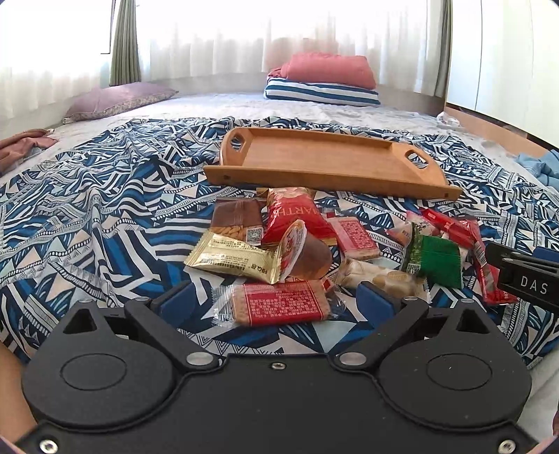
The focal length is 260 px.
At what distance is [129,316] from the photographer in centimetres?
7.7

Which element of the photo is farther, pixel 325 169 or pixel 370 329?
pixel 325 169

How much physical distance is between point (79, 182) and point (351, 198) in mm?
418

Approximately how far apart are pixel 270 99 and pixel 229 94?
406mm

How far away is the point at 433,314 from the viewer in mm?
80

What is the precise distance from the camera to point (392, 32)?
1337 millimetres

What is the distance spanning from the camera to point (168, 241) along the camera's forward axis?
21.8 centimetres

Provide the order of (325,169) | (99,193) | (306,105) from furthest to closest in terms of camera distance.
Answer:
(306,105) > (325,169) > (99,193)

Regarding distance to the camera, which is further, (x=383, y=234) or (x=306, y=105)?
(x=306, y=105)

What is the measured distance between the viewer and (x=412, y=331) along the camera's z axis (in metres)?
0.07

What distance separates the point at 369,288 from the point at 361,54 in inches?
73.29

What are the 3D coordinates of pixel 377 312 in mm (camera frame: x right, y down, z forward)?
(47, 44, 112)

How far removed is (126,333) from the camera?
0.08 metres

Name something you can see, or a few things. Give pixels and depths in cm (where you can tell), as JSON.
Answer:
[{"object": "patterned bedspread", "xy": [105, 217], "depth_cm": 23.7}, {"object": "red biscuit pack", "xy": [280, 307], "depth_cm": 16.2}, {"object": "red pouch", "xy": [293, 217]}, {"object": "brown pack", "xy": [238, 222], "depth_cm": 23.8}, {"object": "gold pouch", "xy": [234, 258], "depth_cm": 19.2}, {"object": "wooden tray", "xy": [314, 157], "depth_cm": 43.3}]

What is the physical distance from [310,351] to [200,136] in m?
0.49

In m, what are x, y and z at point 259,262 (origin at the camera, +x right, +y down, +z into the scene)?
(-0.014, 0.031, 0.191)

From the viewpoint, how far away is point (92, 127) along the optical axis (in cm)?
78.9

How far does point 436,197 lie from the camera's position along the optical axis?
0.34 m
